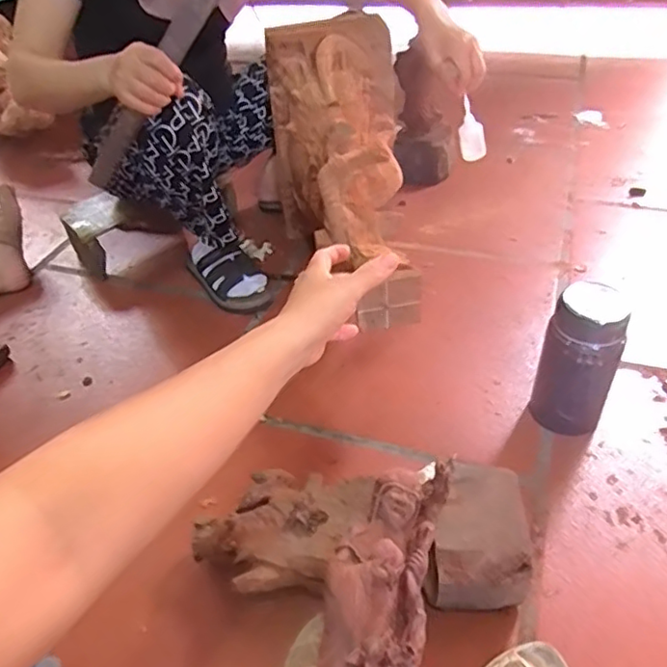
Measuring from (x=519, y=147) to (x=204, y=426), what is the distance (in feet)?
4.461

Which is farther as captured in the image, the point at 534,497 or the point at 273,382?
the point at 534,497

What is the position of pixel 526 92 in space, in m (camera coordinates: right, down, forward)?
(0.545, -0.680, 1.706)

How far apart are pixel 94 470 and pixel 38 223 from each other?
48.44 inches

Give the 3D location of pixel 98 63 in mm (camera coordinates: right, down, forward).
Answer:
(-316, -363, 814)

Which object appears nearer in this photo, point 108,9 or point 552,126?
point 108,9

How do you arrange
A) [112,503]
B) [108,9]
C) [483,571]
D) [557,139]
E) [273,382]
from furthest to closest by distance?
[557,139]
[108,9]
[483,571]
[273,382]
[112,503]

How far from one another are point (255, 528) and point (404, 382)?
36.0 cm

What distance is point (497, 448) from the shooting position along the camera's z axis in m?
0.856

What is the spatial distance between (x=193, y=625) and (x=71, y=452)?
0.478 m

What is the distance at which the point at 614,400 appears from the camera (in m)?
0.906

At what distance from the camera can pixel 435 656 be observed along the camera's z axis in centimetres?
64.2

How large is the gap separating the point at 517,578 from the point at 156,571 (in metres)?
0.424

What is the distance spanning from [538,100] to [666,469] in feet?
3.897

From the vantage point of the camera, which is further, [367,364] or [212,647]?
[367,364]

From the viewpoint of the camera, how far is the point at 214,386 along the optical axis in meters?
0.389

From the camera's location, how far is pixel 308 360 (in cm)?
47.0

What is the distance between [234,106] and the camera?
3.816ft

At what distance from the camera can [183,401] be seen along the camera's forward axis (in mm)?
369

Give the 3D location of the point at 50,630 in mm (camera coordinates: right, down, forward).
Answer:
(-129, 136, 277)

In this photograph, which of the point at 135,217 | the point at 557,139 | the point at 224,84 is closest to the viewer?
the point at 224,84

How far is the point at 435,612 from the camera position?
0.678m

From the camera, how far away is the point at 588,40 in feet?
6.317
